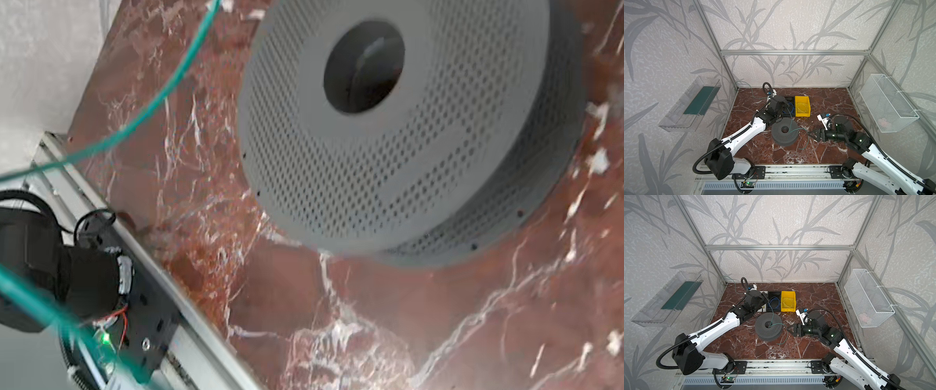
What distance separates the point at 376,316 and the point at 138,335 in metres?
0.242

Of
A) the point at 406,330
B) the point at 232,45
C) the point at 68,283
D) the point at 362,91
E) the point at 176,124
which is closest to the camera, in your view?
the point at 406,330

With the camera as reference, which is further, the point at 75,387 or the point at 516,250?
the point at 75,387

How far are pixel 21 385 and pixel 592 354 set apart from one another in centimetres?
60.4

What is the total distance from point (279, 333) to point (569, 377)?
0.621 feet

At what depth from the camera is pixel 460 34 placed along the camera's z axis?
0.265 m

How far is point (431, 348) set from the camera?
12.39 inches

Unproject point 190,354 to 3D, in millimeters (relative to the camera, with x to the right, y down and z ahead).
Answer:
(-103, 123, 443)

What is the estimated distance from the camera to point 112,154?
595 millimetres

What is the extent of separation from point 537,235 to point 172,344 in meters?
0.311

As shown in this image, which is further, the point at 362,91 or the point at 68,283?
the point at 68,283

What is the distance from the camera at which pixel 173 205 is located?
49.8cm

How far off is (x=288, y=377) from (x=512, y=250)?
0.172m

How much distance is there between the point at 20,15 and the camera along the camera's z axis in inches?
25.59

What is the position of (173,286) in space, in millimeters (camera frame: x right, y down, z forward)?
(-126, 76, 473)

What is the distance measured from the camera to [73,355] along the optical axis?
0.550 m

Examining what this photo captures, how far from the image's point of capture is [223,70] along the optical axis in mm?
492

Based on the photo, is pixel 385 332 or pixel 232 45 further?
pixel 232 45

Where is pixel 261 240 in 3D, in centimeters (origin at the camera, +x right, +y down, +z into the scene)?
(-4.1, 3.3, 41.6)

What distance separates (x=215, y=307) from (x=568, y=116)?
28.9cm

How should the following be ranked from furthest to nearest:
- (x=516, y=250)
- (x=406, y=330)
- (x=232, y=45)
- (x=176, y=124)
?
(x=176, y=124)
(x=232, y=45)
(x=406, y=330)
(x=516, y=250)

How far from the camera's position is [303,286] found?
382mm

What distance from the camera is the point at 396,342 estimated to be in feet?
1.077
